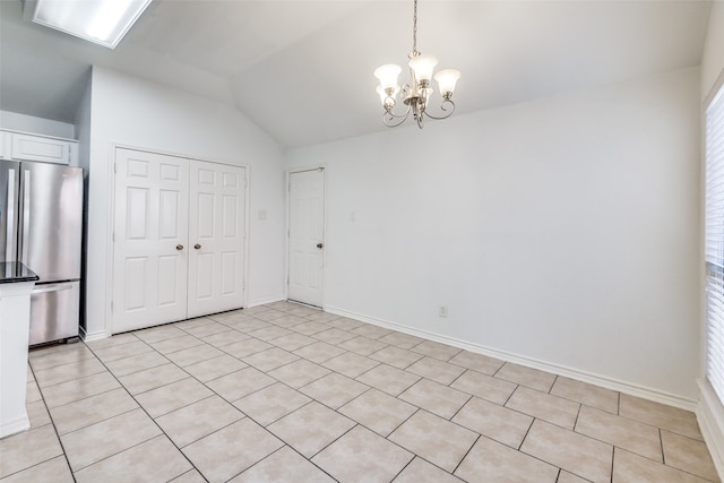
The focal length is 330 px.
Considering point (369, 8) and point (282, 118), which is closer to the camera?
point (369, 8)

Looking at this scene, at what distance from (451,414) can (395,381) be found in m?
0.56

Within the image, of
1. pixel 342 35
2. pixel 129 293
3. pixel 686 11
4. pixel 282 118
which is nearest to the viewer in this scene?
pixel 686 11

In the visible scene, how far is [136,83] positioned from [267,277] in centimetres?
293

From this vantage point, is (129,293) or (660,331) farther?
(129,293)

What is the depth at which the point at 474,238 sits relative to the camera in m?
3.27

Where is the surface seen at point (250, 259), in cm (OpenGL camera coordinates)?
(-165, -27, -482)

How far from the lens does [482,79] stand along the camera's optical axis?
9.39 feet

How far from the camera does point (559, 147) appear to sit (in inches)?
109

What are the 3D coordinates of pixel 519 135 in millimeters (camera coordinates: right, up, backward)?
(1448, 976, -2986)

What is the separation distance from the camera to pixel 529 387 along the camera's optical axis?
257cm

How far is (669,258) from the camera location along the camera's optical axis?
2.35 meters

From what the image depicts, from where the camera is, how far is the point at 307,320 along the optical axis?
14.0 ft

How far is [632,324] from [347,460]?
234 centimetres

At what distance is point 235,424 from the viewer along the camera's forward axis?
203cm

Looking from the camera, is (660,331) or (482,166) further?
(482,166)

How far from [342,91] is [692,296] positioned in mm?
3500

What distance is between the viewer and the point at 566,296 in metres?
2.77

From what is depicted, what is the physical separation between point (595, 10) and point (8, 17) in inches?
180

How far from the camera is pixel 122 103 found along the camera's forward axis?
3562 mm

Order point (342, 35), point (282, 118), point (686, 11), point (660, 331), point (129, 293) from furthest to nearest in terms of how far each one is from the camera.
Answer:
1. point (282, 118)
2. point (129, 293)
3. point (342, 35)
4. point (660, 331)
5. point (686, 11)

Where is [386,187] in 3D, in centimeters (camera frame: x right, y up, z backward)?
(30, 67, -400)

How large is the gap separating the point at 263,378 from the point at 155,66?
3.44 metres
